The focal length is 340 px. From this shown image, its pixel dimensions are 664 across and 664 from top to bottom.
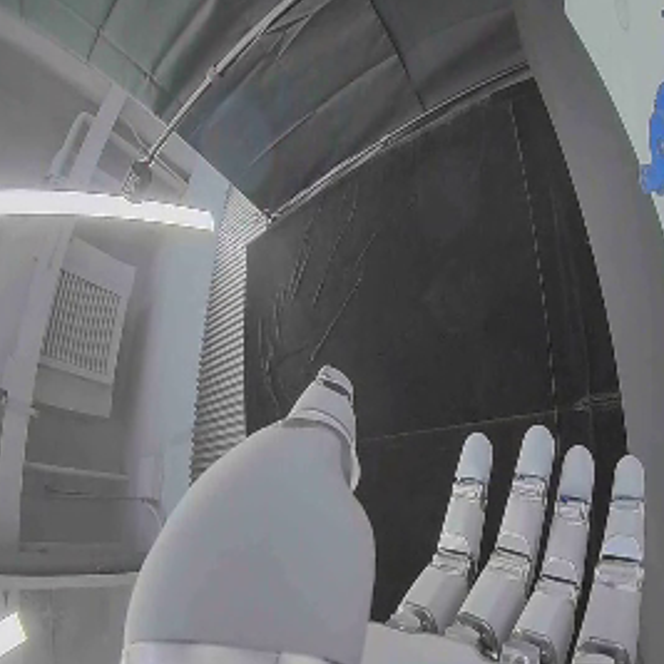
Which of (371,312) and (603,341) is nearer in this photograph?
(603,341)

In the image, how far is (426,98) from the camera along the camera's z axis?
1.17 metres

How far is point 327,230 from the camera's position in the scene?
1334mm

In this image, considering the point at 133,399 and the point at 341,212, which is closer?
the point at 341,212

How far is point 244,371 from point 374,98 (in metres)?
1.10

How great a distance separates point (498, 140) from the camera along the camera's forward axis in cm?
85.7

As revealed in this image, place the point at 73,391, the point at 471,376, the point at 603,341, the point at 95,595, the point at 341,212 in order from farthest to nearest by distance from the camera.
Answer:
the point at 73,391, the point at 95,595, the point at 341,212, the point at 471,376, the point at 603,341

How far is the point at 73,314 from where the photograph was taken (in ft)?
6.37

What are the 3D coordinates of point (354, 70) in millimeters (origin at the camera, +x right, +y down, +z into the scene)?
(60, -751, 1123)

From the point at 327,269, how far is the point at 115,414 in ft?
6.11

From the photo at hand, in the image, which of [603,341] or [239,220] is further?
[239,220]

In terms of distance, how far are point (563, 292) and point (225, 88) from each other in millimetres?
1207

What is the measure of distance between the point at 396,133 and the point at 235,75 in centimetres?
61.7

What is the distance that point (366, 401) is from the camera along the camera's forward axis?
1.02 metres

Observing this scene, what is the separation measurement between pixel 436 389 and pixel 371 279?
388 millimetres

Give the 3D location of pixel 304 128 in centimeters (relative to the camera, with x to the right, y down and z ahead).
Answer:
(-11.9, -66.1, 132.5)

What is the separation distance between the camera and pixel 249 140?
135.9cm

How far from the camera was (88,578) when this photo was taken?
1456 millimetres

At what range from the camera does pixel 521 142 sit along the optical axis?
2.629ft

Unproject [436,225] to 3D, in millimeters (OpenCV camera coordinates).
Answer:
(296, -259, 963)

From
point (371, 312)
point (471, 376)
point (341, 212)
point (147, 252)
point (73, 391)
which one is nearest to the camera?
point (471, 376)

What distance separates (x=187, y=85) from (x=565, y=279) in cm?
126.4

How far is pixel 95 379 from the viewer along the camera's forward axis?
205.8cm
